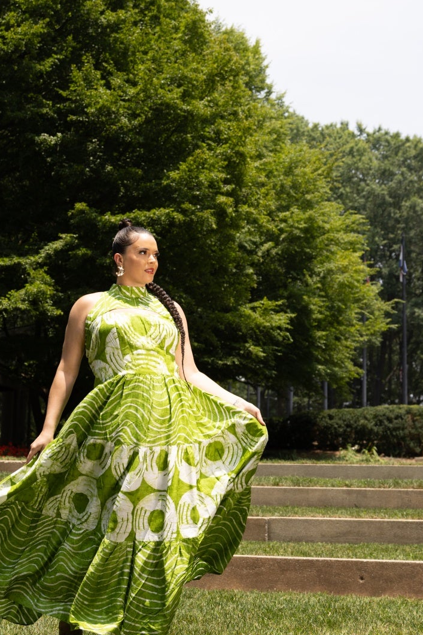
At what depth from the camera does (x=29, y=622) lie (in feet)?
16.9

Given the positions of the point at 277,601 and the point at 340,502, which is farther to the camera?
the point at 340,502

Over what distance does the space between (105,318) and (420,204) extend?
58.0 metres

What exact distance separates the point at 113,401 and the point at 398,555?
448cm

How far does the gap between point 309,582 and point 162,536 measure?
3058 millimetres

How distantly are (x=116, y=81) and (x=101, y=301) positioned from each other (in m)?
18.5

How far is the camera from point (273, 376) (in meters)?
32.0

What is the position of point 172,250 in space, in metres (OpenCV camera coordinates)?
(-0.93, -1.60, 23.34)

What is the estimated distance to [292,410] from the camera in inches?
2710

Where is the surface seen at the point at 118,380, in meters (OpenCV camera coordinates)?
(-0.51, 0.35, 5.38)

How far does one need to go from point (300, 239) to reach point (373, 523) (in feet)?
70.8

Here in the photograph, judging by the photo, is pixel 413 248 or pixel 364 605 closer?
pixel 364 605

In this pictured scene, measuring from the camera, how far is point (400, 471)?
1735 cm

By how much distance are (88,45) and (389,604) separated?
67.1 feet

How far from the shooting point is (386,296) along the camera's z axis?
6333cm

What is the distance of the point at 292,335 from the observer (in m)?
31.6

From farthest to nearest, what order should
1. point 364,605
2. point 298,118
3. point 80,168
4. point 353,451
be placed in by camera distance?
point 298,118
point 353,451
point 80,168
point 364,605

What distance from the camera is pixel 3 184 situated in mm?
26346

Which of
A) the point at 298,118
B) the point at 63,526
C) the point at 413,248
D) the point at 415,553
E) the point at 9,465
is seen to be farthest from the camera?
the point at 413,248

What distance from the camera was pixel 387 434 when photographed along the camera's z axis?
28764 mm

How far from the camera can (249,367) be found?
98.6 feet

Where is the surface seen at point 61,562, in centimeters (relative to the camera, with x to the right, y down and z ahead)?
(-80, 130, 515)

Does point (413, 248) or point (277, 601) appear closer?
point (277, 601)
